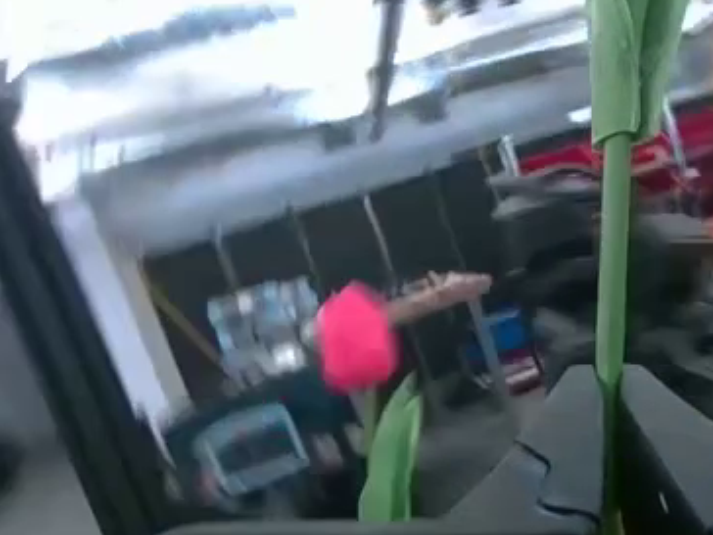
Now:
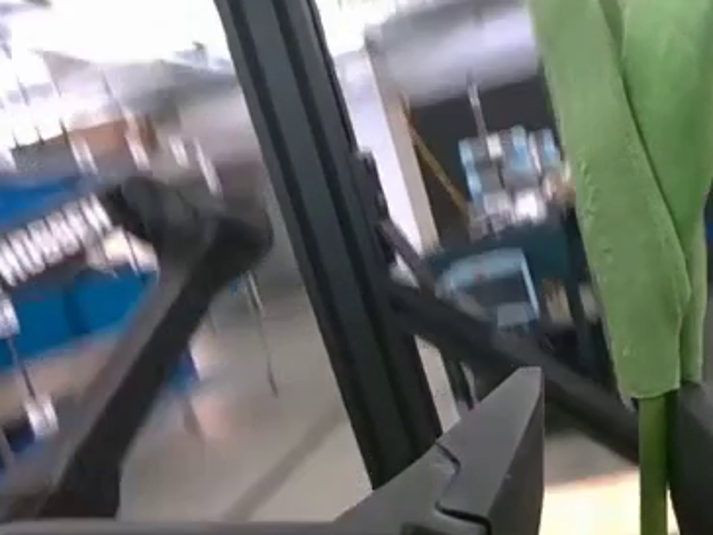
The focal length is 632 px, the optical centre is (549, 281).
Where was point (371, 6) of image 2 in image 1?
[88, 154]
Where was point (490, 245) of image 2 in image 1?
[248, 401]
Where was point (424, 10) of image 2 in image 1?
[152, 156]
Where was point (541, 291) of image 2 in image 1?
[308, 437]
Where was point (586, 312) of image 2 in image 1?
[354, 447]
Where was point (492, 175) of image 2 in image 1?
[244, 330]
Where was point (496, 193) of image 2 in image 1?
[251, 348]
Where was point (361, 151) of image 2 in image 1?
[140, 414]
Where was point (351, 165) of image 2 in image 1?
[133, 426]
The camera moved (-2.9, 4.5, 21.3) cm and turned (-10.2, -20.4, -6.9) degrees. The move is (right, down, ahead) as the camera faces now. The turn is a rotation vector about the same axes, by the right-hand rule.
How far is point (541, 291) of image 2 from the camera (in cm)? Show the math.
Match in image 1: (308, 437)
Lens distortion: small
With the camera's turn undone = (308, 437) rotated by (10.2, 20.4, 6.9) degrees = (538, 300)
Shift in y = 300 − 291 = 9 px, too small to triangulate
Depth ≈ 239.2 cm
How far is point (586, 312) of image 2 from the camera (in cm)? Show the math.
Match in image 1: (354, 447)
Lens distortion: small
With the camera's turn undone = (354, 447) rotated by (10.2, 20.4, 6.9) degrees = (577, 316)
Shift in x = 577 − 586 = -9 px, too small to triangulate
Depth ≈ 245.7 cm
